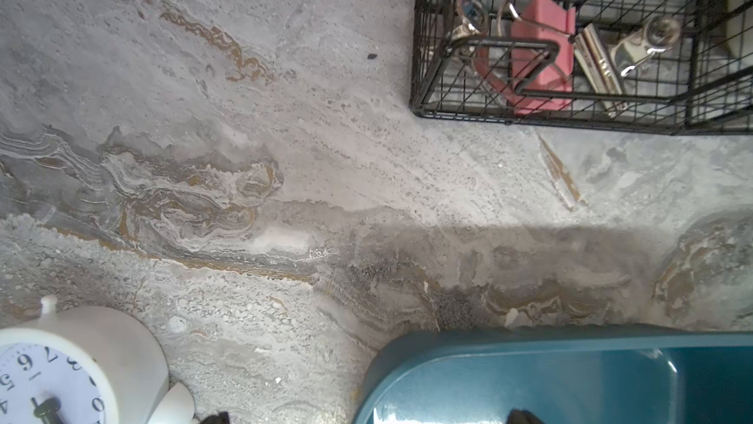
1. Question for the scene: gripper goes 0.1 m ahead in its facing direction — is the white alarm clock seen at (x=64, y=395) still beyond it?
No
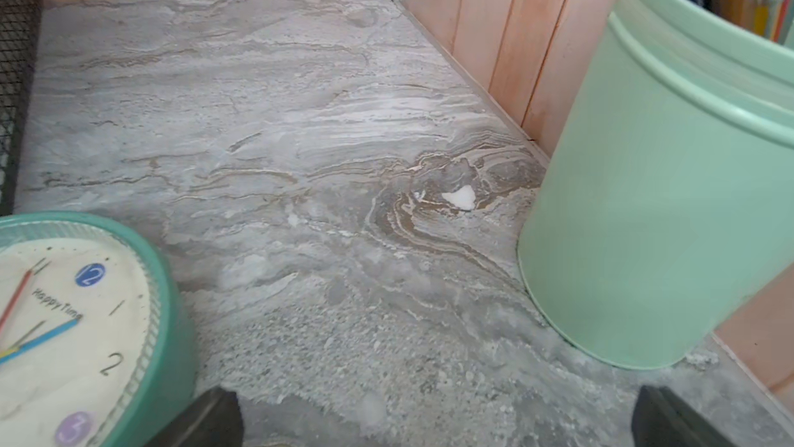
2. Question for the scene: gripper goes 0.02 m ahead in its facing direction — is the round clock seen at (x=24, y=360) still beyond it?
Yes
